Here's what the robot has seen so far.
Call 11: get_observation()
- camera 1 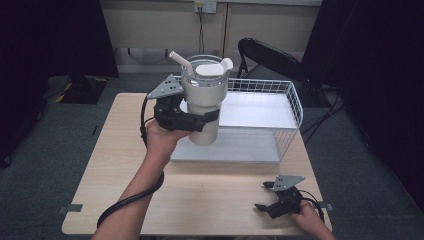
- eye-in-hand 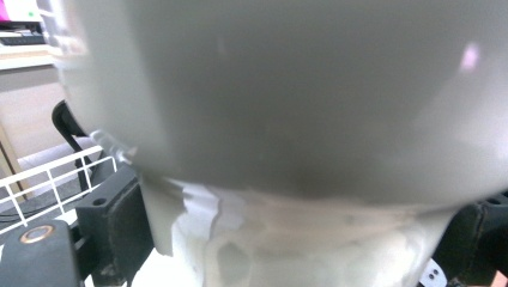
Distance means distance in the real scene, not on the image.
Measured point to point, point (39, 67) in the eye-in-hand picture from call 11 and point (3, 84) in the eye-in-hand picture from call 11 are 6.5 inches apart.
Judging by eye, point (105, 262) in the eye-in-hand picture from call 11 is 2.6 inches from the camera.
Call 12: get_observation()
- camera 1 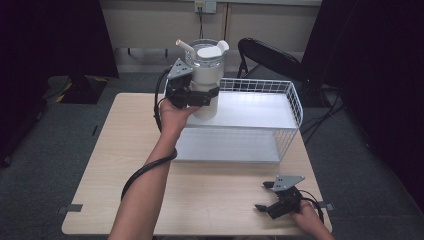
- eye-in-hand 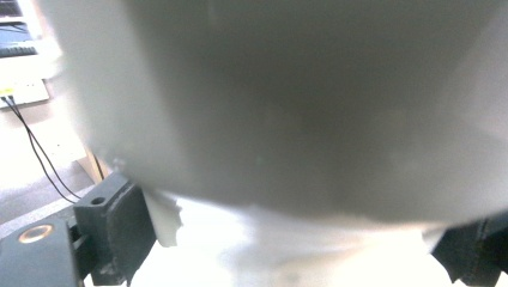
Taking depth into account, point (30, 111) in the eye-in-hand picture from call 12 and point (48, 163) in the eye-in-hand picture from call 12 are 10.7 inches apart.
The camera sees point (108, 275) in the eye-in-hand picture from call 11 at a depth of 2.7 inches.
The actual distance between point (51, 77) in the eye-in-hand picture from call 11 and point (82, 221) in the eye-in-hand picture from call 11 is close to 64.0 inches.
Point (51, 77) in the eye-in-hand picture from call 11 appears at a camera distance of 51.4 inches.
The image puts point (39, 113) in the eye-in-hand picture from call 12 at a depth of 44.6 inches.
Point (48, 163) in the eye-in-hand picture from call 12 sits 49.0 inches from the camera.
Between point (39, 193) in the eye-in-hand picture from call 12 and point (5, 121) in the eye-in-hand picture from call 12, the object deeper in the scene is point (39, 193) in the eye-in-hand picture from call 12.
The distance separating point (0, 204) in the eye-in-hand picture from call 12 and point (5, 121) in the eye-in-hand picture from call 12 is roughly 16.1 inches.
